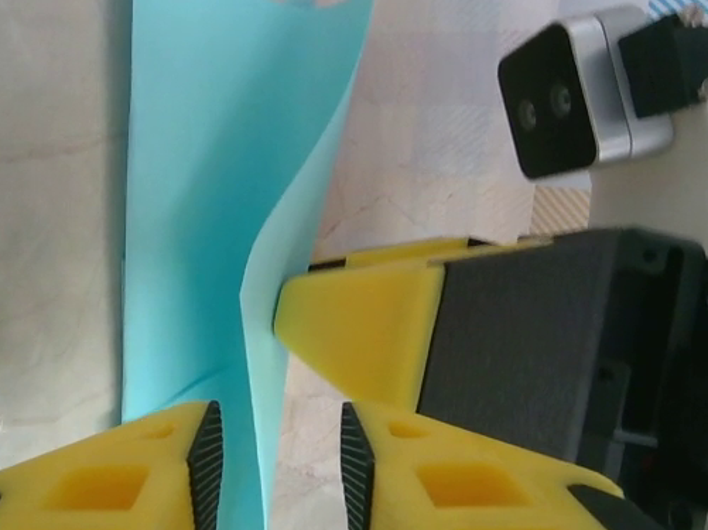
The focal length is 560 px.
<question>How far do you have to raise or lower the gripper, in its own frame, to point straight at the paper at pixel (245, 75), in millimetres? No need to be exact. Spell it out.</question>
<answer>forty-four millimetres up</answer>
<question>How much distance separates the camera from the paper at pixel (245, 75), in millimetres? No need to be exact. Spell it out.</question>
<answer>one hundred thirty-seven millimetres</answer>
